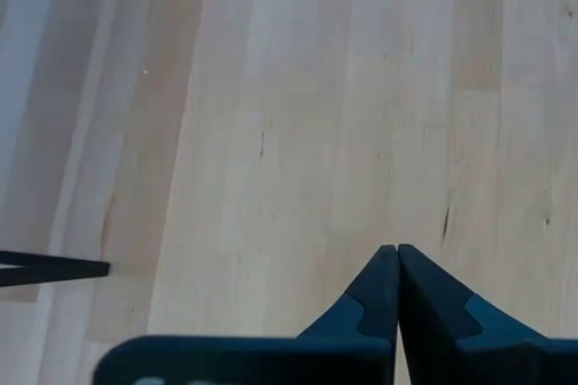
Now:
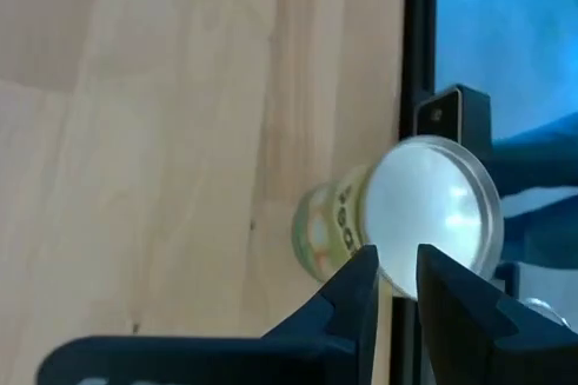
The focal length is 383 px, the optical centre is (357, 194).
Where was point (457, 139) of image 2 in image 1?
out of view
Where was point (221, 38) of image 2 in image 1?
[571, 46]
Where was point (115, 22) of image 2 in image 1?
[514, 49]
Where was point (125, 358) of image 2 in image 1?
on the gripper
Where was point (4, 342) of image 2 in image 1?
[490, 222]
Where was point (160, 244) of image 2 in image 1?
[554, 174]
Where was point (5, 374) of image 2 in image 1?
[493, 238]
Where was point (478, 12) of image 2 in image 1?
out of view
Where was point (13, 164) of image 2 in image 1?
[481, 132]
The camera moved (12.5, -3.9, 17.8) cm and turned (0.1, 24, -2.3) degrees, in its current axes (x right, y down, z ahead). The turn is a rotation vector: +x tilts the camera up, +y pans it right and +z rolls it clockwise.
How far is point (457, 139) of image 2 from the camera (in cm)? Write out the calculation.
Match in image 1: out of view, so can't triangulate
Depth by eye: about 22.6 cm
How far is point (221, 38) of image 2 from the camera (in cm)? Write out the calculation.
Match in image 1: (571, 46)
Lens distortion: small
Without the rotation = (571, 46) rotated by (-0.1, -24, 2.3) degrees = (397, 70)
Disparity in x = 397 - 221 = 176 px
Pixels from centre = 397 - 357 = 40 px
Depth = (focal length * move right - pixels from centre * move ahead) / disparity = (383 * 12.5 - 40 * 17.8) / 176 = (4787.5 - 712) / 176 = 4075.5 / 176 = 23.2 cm
